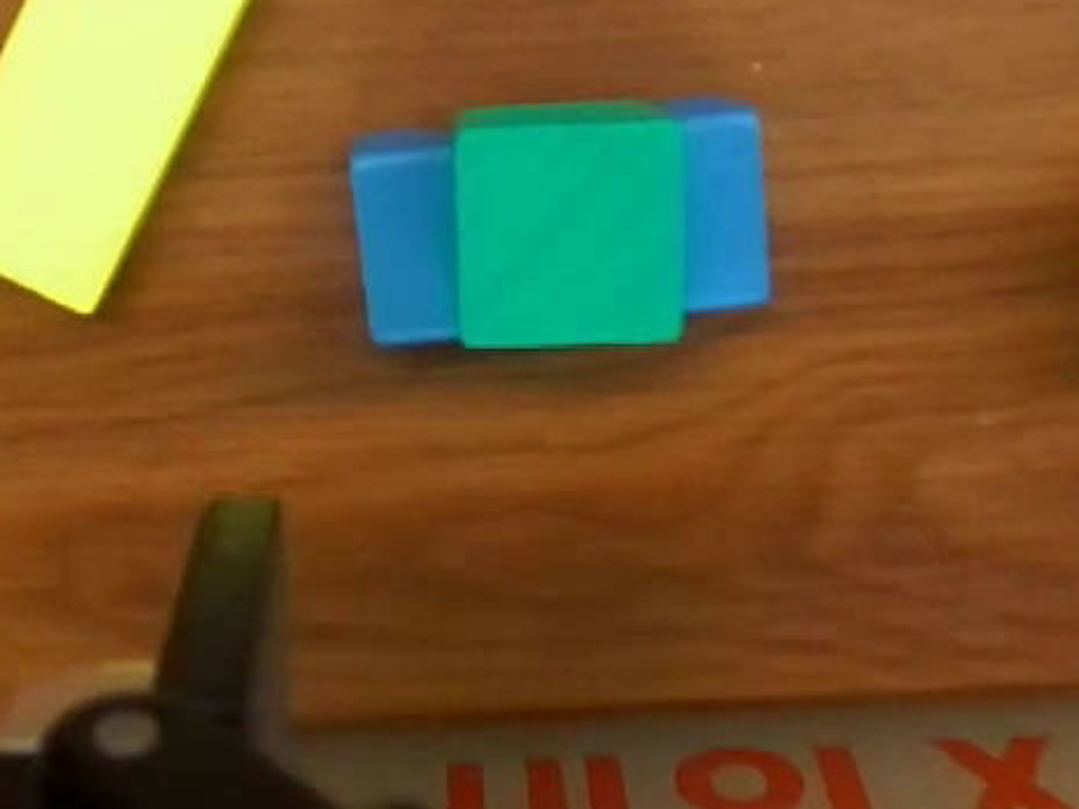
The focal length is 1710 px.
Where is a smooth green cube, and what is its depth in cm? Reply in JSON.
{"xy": [570, 226], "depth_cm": 22.4}
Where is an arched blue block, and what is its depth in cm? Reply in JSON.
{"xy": [729, 205], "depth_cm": 24.9}
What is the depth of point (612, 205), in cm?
22.3
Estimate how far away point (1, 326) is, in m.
0.286
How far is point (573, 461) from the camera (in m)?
0.294
